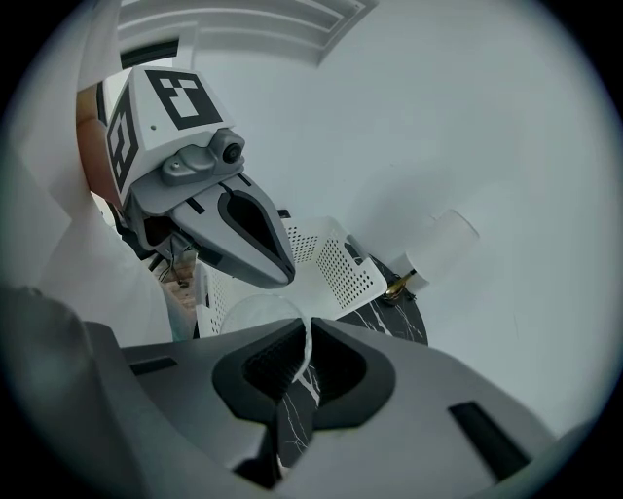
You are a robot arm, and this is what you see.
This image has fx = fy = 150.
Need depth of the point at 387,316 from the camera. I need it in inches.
Approx. 18.8 inches
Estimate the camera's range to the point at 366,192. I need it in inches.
Approx. 27.0 inches
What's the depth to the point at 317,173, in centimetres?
Approx. 101.6 centimetres
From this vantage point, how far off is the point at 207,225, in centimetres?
Approx. 8.8 centimetres
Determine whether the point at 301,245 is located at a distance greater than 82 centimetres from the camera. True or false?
False
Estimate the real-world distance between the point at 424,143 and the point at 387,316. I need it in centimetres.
Approx. 65.4 centimetres
